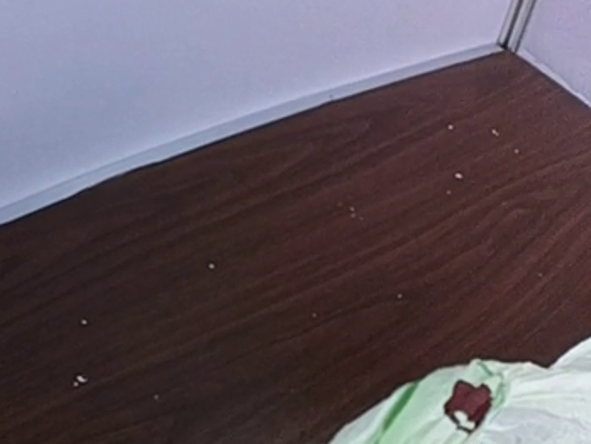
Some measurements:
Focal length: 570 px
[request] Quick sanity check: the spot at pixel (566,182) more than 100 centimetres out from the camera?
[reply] no
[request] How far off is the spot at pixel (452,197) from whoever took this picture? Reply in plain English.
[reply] It's roughly 55.0 centimetres from the lens.
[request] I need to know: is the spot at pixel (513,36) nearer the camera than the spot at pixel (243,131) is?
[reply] no
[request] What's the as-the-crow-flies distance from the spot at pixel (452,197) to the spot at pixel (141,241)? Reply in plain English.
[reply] approx 30.0 centimetres
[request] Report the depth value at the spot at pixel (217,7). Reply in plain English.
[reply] 49.5 centimetres, roughly.
